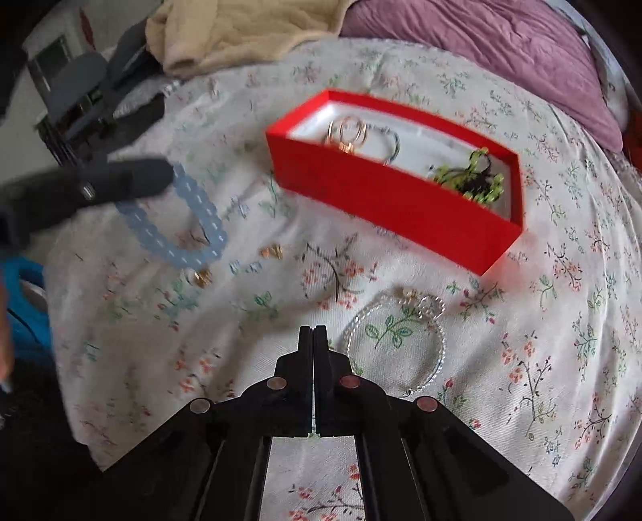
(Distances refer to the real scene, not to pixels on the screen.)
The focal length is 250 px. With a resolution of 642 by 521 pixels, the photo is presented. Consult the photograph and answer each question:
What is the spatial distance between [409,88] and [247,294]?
0.329 metres

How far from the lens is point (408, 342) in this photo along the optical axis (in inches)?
5.27

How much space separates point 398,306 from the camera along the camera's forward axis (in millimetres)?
144

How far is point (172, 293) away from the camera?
16.2cm

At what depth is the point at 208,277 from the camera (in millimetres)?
166

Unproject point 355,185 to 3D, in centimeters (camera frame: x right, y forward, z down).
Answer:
(2.7, 15.2, -5.5)

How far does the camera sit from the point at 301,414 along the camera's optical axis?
64 millimetres

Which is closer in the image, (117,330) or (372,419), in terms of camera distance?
(372,419)

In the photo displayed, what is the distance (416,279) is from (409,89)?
0.908 ft

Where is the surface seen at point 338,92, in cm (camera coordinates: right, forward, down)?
(2.3, 18.1, -16.3)

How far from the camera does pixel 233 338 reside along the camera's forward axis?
0.146 meters

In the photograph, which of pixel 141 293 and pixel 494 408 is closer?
pixel 494 408

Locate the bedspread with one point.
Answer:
(542,361)

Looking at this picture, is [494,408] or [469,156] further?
[469,156]

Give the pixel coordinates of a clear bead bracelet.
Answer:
(439, 341)

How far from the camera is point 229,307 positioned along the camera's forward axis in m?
0.156

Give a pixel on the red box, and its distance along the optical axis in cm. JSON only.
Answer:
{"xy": [381, 196], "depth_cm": 14.7}

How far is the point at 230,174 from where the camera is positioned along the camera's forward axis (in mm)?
208

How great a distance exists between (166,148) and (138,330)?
11.58 inches
